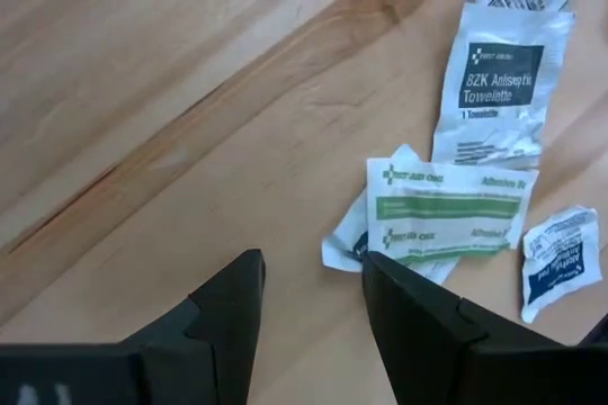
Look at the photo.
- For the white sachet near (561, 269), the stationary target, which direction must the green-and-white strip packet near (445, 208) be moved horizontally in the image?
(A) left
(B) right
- B
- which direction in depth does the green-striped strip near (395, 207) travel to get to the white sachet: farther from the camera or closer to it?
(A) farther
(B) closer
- A
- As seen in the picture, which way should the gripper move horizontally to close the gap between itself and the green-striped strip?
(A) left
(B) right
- B
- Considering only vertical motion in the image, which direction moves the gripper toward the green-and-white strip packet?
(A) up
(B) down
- A
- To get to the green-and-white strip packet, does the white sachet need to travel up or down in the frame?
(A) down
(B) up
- B
